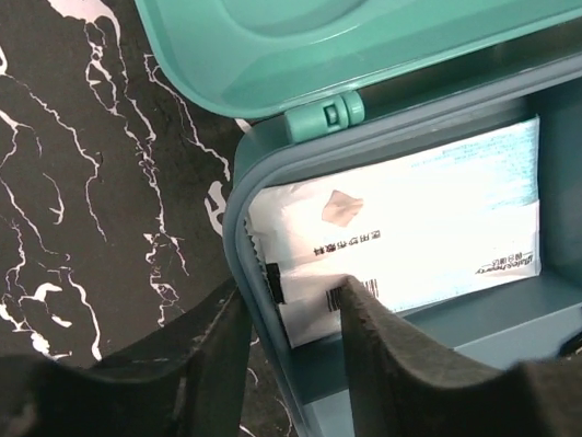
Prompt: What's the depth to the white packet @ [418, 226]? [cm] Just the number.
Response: 13.9

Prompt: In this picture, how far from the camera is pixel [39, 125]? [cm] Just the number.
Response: 21.6

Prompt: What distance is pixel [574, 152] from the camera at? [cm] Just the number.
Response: 12.8

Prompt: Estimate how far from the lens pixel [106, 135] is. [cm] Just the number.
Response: 22.2

